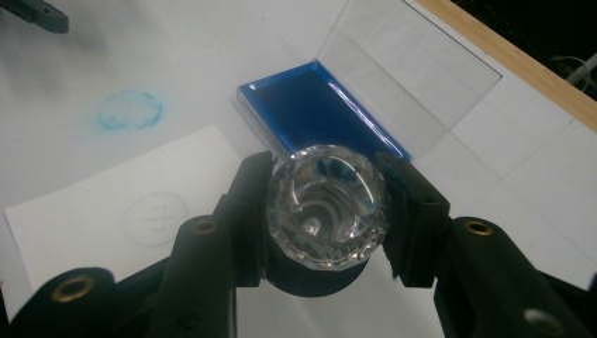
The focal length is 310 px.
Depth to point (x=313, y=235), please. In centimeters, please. 8.6 centimeters
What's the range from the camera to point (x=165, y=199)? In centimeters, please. 21.4 centimeters
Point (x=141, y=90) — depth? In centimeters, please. 26.4 centimeters
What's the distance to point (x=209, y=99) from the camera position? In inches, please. 10.6 inches
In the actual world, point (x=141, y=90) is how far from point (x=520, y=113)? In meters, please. 0.377 meters
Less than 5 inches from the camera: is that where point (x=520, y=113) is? no
